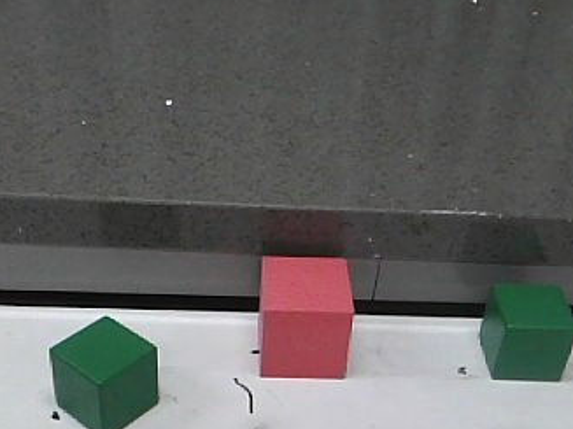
### To centre the green cube seen at (x=106, y=366) by extending the frame, which side should I extend, right or left?
left

### Of the two upright gridlines in a rule-of-thirds overlay, which one, left or right, is more distant from the green cube seen at (x=106, y=366)?
right

